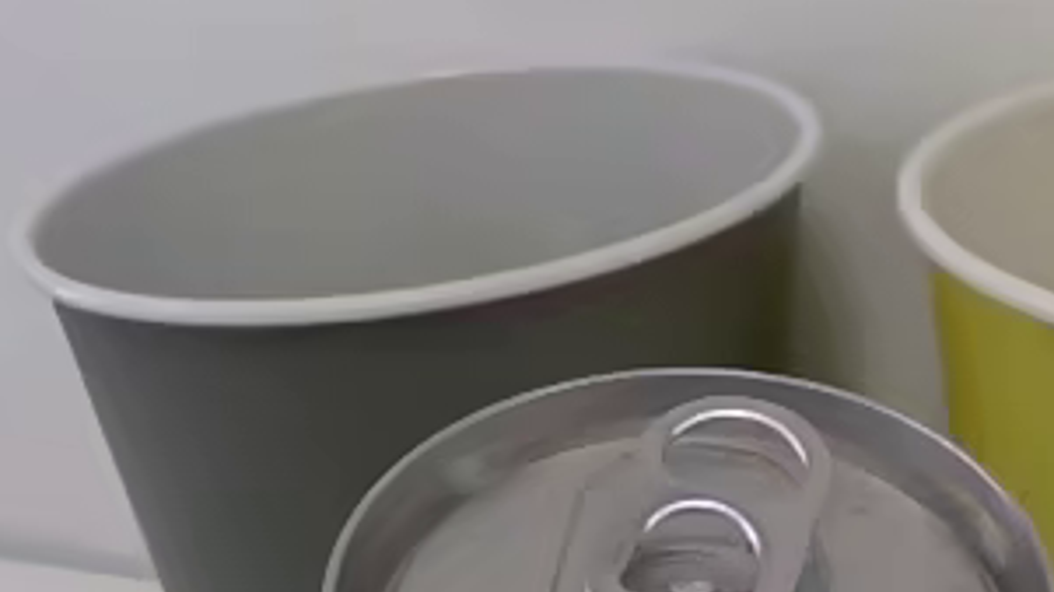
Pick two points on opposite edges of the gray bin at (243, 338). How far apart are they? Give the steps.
Real span ≈ 17.3 cm
Edges: (124, 474), (795, 191)
Span in the image = √((795 - 124)² + (474 - 191)²) = 728 px
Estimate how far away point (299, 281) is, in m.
0.430
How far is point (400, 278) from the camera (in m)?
0.441
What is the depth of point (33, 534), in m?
0.617
